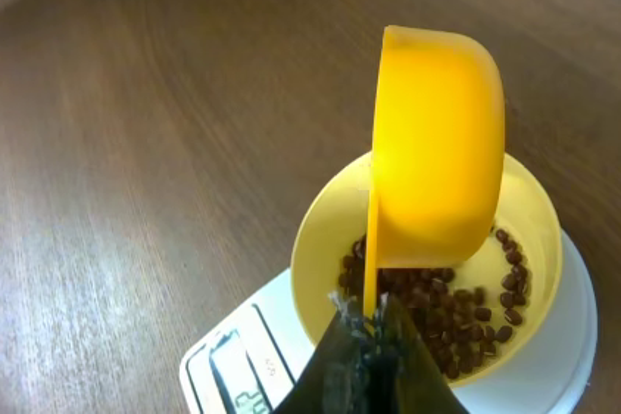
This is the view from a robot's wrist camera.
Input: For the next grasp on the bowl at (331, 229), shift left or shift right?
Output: Relative to my fingers, the bowl at (331, 229) is on my left.
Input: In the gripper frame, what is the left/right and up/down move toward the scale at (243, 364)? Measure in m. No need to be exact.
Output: In the gripper frame, pointing the fingers straight at the scale at (243, 364) calls for a shift of 0.08m to the left and 0.15m down.
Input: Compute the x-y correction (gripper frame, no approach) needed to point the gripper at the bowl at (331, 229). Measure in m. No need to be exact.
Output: The in-plane displacement from the gripper axis to the bowl at (331, 229) amounts to 0.02m to the left and 0.07m down.
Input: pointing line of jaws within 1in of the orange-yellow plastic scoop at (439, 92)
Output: no
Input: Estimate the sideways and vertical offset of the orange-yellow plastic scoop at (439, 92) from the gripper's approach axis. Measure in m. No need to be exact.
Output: To center the orange-yellow plastic scoop at (439, 92) on the tool axis, the gripper moves 0.01m to the right and 0.04m up.
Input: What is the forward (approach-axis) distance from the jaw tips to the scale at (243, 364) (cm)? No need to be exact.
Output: The forward distance from the fingertips along the gripper's axis to the scale at (243, 364) is 12cm.
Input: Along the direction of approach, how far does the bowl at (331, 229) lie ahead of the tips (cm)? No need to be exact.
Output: The fingertips would come level with the bowl at (331, 229) after a forward move of 13cm.
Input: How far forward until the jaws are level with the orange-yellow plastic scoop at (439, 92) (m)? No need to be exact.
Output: Along where the gripper points, the separation between its tips and the orange-yellow plastic scoop at (439, 92) is 0.03m.
